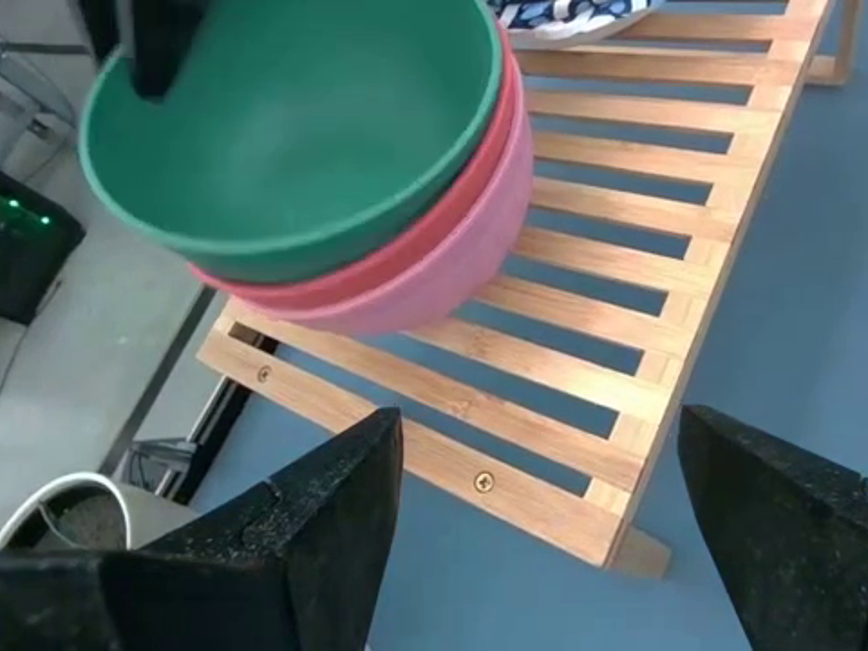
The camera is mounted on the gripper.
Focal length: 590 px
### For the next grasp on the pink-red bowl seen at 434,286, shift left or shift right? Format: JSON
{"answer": "left"}

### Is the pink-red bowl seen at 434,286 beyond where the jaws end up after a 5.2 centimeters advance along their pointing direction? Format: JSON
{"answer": true}

